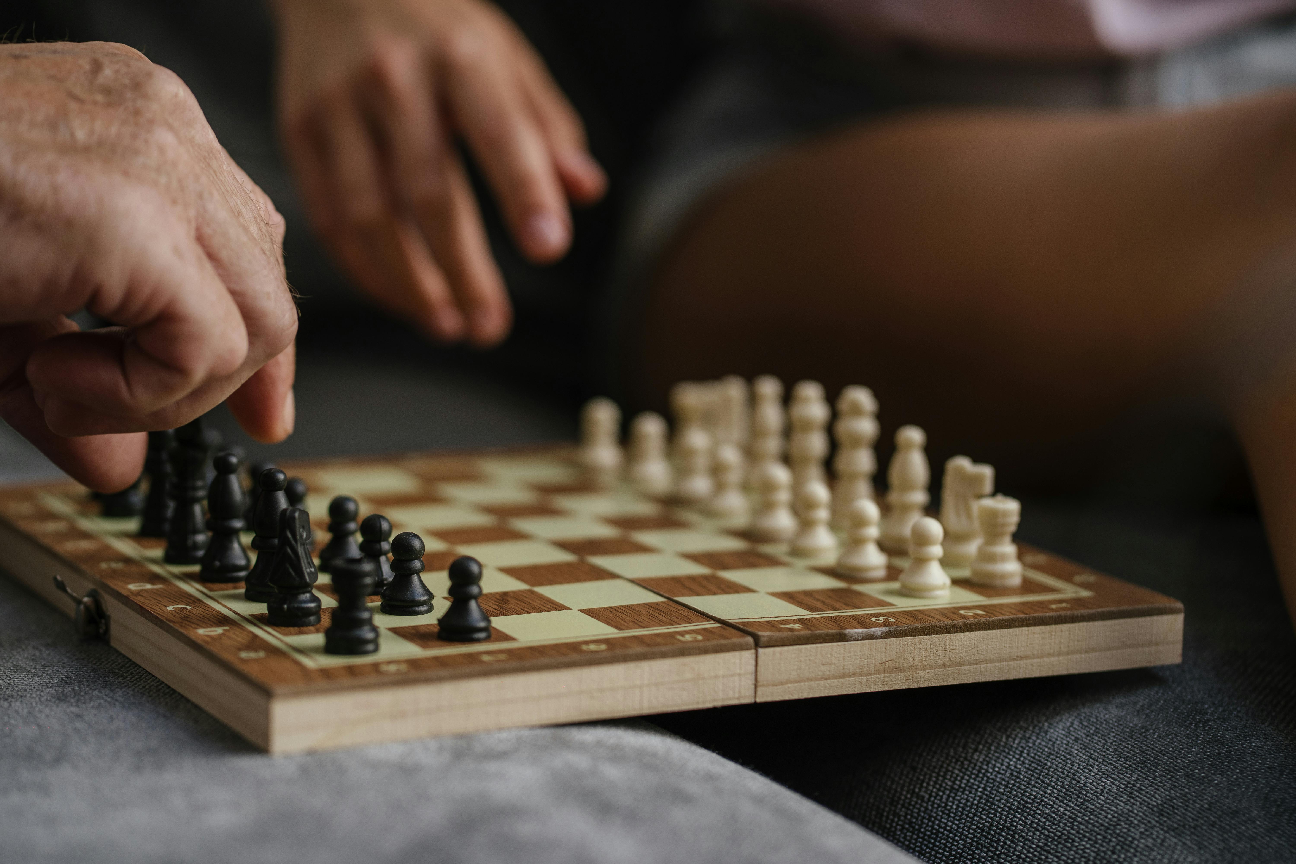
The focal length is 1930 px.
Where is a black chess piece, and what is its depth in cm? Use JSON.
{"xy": [188, 496], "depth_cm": 67.6}
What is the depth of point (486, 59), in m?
0.92
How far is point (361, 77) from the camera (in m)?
0.90
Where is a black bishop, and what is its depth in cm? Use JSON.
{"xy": [266, 534], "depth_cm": 63.8}
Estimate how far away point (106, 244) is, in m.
0.54
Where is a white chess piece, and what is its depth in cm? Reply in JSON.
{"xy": [853, 451], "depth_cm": 77.1}
